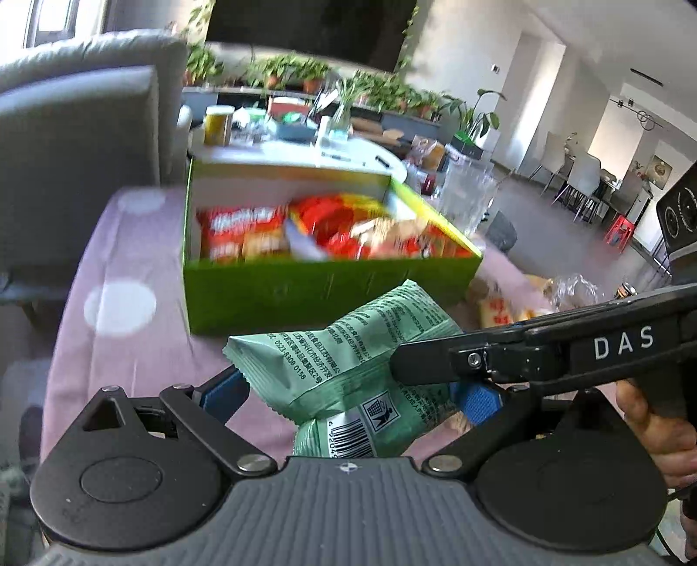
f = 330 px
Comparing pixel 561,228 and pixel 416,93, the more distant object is pixel 561,228.
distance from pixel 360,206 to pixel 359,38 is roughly 2.5 m
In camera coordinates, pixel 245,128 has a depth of 1.0 m.
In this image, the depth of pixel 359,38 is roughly 2.0 m.
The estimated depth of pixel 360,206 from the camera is 0.4 m.
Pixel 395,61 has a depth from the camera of 2.3 m.
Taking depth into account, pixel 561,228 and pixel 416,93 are 2.1 m apart.
